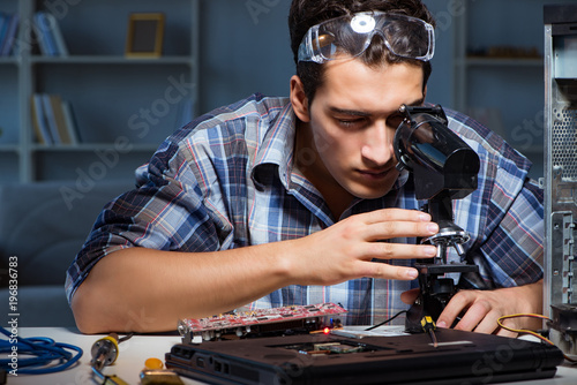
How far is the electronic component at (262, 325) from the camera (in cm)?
103.2
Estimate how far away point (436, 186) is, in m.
1.00
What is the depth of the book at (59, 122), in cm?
400.0
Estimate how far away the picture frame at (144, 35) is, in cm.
405.5
